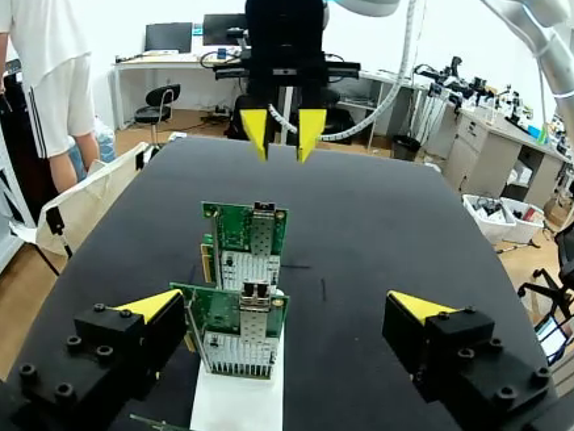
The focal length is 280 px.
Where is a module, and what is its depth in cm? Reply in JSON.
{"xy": [242, 247], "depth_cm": 22.1}
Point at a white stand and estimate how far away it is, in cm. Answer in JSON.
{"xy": [242, 408], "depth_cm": 18.9}
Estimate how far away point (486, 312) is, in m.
0.293
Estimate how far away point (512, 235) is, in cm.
152.0
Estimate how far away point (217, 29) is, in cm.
230.9
